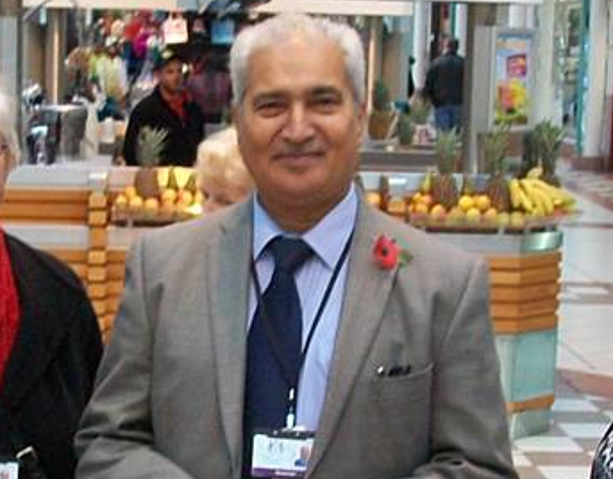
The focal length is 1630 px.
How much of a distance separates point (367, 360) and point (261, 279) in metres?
0.20

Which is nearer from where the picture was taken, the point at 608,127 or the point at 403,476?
the point at 403,476

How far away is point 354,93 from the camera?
220cm

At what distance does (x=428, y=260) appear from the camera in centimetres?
220

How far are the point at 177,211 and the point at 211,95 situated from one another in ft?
17.8

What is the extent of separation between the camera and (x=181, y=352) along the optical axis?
84.8 inches

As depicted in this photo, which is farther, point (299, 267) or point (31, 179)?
point (31, 179)

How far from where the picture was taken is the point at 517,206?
23.5ft

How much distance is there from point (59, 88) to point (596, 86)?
13.9 metres

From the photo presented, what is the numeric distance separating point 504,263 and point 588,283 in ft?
16.7

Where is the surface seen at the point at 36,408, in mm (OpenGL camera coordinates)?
(-399, -250, -2427)

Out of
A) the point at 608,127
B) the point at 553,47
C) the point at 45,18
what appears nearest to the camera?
the point at 45,18

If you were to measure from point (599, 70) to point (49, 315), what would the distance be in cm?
2098

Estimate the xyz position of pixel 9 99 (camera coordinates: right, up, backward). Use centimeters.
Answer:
(-46, 22, -254)

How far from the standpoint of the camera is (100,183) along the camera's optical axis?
7.15 metres

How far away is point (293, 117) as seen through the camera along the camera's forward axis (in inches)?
83.8

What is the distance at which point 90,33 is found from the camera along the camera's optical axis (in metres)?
19.5

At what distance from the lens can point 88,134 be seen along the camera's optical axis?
426 inches

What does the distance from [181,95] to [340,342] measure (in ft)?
25.1

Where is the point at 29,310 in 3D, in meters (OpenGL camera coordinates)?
(-0.42, -0.11, -2.48)

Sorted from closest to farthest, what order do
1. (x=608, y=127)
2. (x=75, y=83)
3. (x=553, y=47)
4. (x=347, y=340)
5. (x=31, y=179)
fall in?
(x=347, y=340) < (x=31, y=179) < (x=75, y=83) < (x=608, y=127) < (x=553, y=47)

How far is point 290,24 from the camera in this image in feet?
7.09
